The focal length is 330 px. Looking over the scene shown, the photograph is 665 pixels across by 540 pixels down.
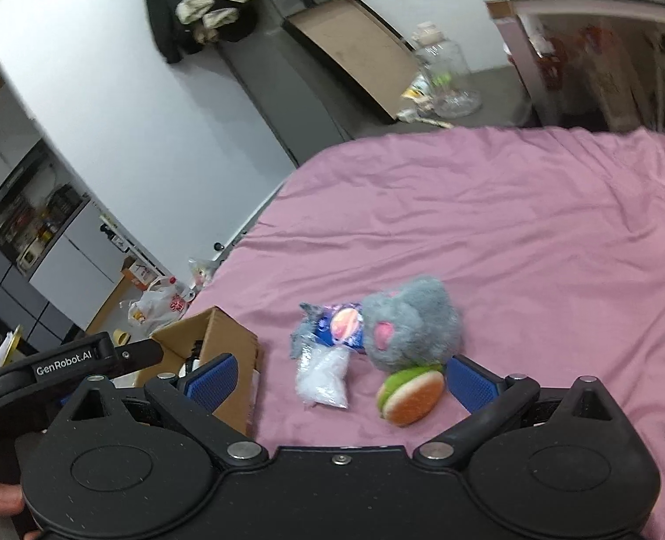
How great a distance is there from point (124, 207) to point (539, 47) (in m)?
1.60

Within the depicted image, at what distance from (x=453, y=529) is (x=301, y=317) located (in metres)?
0.39

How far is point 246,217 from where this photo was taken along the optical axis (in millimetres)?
1669

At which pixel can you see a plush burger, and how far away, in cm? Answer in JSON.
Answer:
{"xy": [413, 395], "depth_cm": 23.1}

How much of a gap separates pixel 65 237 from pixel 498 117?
2.68 m

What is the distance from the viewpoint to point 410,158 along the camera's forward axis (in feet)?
1.77

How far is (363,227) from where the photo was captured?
0.48 meters

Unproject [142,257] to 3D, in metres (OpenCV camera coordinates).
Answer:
(-1.016, -0.073, 1.545)

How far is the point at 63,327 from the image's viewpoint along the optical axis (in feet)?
7.38

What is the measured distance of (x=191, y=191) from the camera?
4.679 ft

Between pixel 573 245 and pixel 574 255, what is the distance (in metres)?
0.01

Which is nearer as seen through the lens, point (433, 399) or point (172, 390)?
point (172, 390)

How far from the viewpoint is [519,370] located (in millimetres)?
234

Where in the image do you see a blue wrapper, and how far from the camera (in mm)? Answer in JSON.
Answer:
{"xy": [342, 327], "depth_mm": 343}

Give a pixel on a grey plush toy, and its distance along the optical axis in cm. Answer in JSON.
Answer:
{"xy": [413, 323], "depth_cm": 22.9}

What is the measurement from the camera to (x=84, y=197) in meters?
2.01

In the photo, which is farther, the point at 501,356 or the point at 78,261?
the point at 78,261

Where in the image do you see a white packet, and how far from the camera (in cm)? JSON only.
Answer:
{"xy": [323, 377], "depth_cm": 29.9}

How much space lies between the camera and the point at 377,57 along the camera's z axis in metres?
0.81

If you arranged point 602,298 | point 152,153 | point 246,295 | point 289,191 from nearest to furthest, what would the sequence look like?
point 602,298 < point 246,295 < point 289,191 < point 152,153

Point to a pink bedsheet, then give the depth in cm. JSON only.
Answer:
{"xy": [529, 233], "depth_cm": 31.6}

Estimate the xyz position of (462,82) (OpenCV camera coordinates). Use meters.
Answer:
(0.284, -0.417, 0.599)
